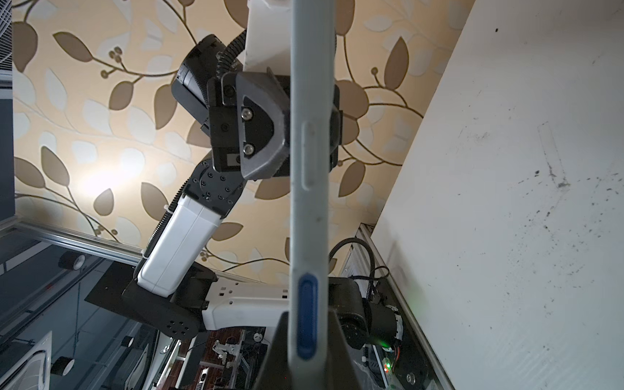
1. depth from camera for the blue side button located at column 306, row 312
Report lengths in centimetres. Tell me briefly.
Estimated at 6.9 cm.
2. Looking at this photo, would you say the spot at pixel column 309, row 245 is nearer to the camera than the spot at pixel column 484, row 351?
yes
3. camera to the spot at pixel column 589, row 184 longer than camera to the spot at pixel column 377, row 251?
no
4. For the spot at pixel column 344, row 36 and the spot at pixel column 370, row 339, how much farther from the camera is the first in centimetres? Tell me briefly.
14.6 cm, approximately.
